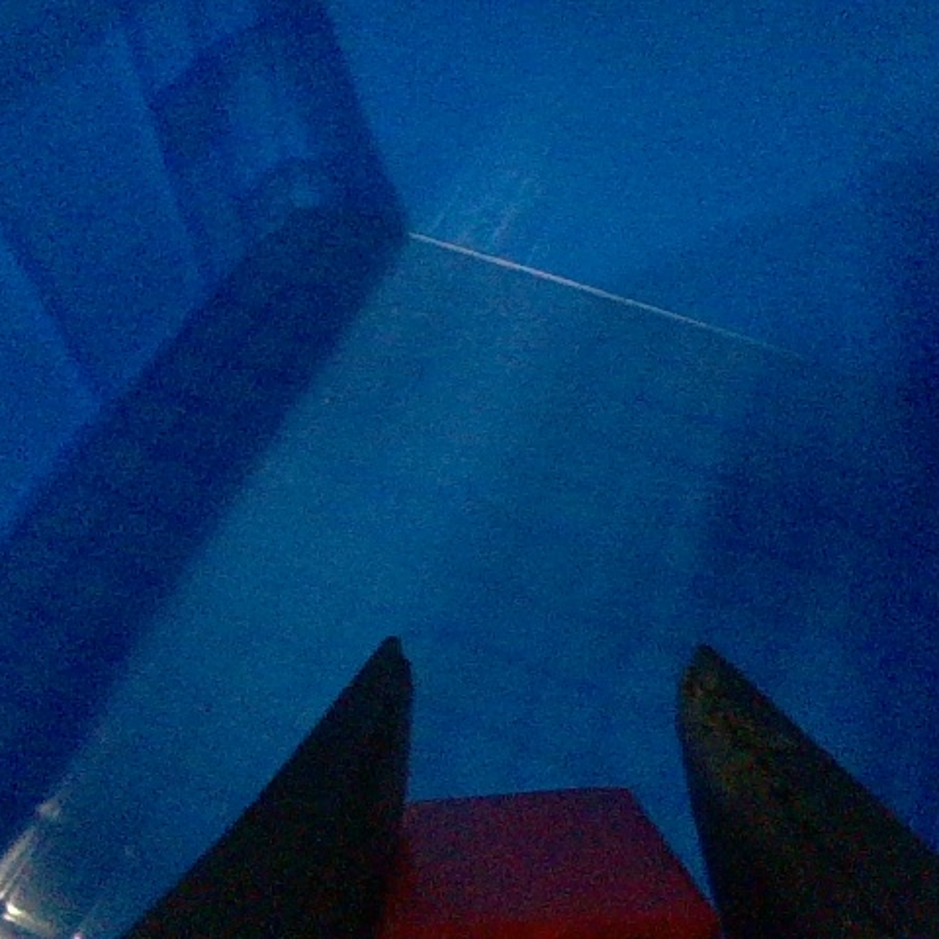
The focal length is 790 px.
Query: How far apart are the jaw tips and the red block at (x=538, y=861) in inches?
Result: 1.1 in
